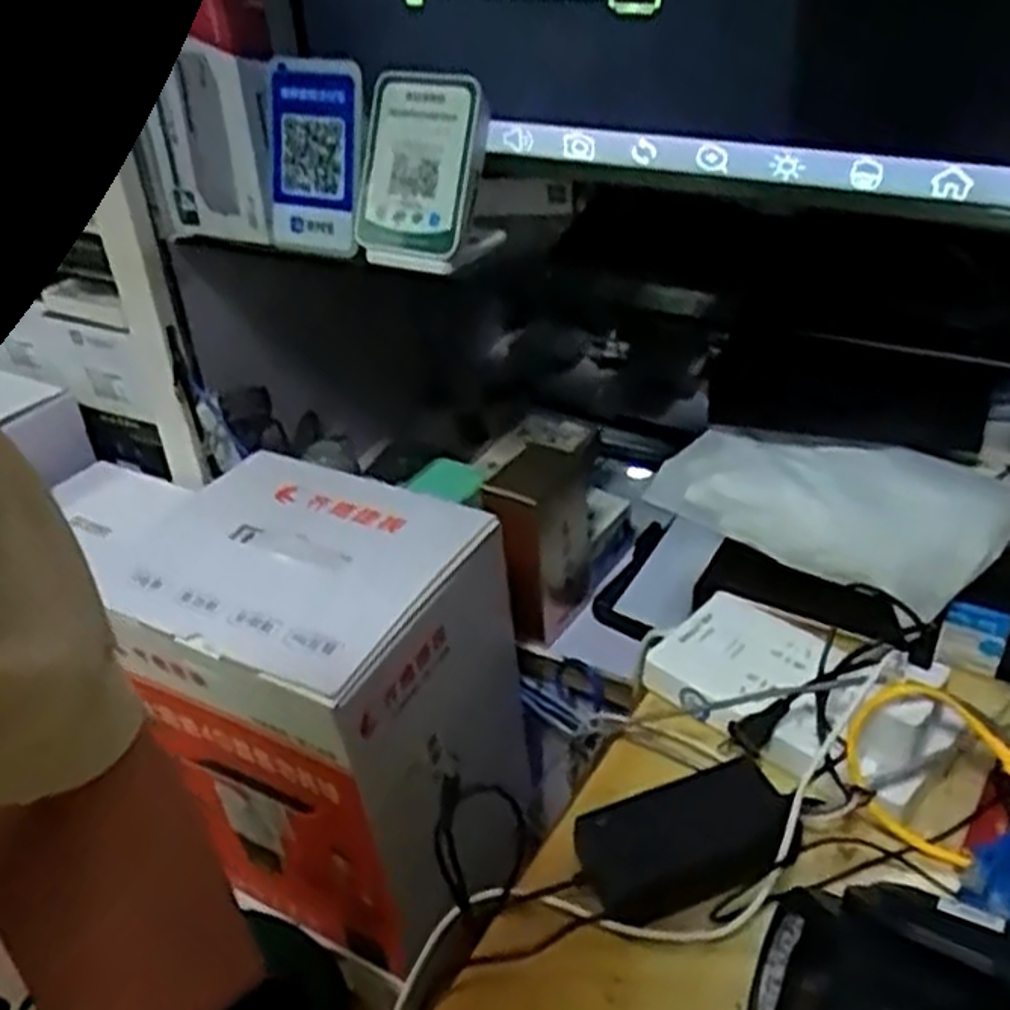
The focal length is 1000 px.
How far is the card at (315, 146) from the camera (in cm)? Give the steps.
Endpoints: (315, 58), (315, 254)
Real span ≈ 16.6 cm
Span in the image = 254 − 58 = 196 px
Distance from the camera = focal length × real span / span in the image = 1000 × 16.6 / 196 = 84.7 cm
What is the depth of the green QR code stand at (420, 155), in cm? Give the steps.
Endpoints: (436, 72), (408, 261)
Real span ≈ 15.8 cm
Span in the image = √((436 − 408)² + (261 − 72)²) = 191 px
Distance from the camera = focal length × real span / span in the image = 1000 × 15.8 / 191 = 82.7 cm
